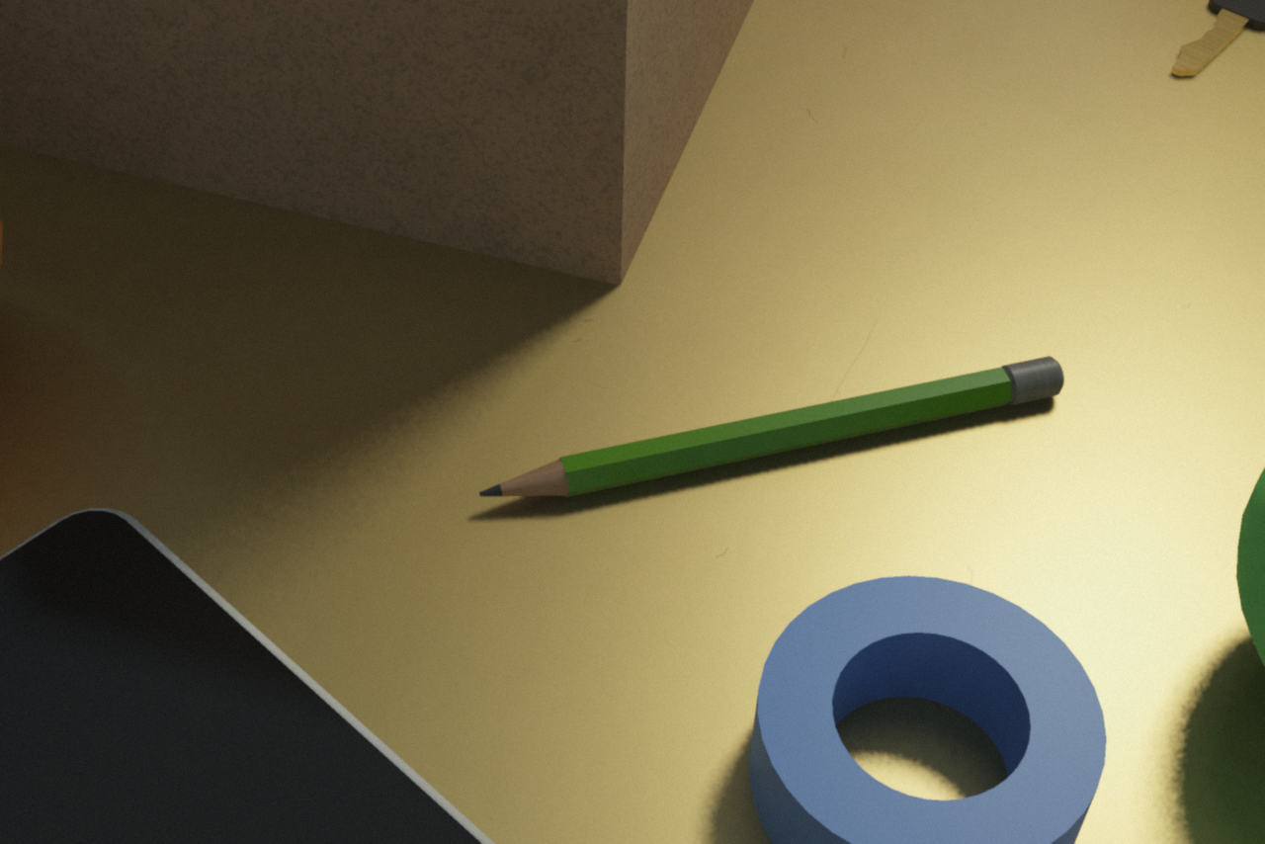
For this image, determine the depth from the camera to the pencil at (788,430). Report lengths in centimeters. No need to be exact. 34 cm.
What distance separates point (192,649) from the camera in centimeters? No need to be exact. 30 cm.
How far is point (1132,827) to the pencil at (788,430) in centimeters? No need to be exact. 10 cm.
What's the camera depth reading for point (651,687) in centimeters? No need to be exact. 31 cm.
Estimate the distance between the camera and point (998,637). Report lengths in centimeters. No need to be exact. 29 cm.
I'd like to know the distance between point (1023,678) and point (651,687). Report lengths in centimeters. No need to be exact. 6 cm.
